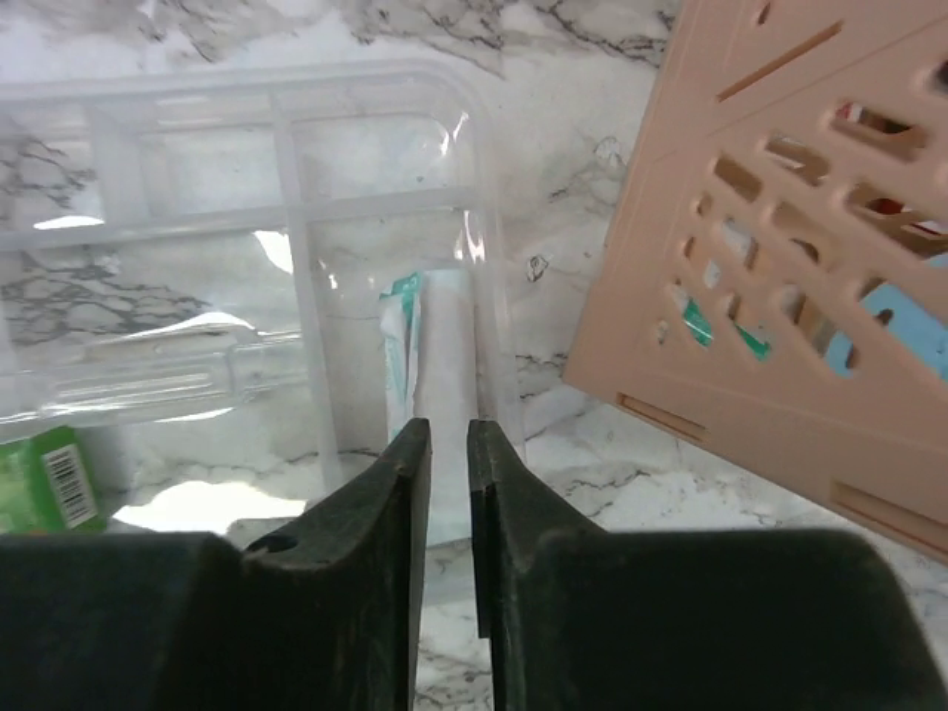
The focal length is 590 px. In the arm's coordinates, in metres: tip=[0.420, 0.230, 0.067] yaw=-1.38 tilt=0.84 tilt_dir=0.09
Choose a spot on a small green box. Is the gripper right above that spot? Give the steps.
Small green box: pixel (48, 495)
Where the gripper would land: (439, 409)
Gap right in the picture: about -0.109 m
Gap up in the picture: about -0.020 m
Picture right, in the arm's axes = (cos(yaw), sin(yaw)) = (cos(-1.38), sin(-1.38)) = (0.190, -0.982)
Picture up, in the arm's axes = (-sin(yaw), cos(yaw)) = (0.982, 0.190)
Move = gap right * picture right + gap up * picture up = -0.109 * (0.190, -0.982) + (-0.020) * (0.982, 0.190) = (-0.040, 0.103) m
New position = tip + move = (0.420, 0.230) + (-0.040, 0.103) = (0.380, 0.333) m
Distance to move = sqrt((-0.040)^2 + 0.103^2) = 0.110 m
Lined up (within 0.02 m)? 0.110 >= 0.02, so no
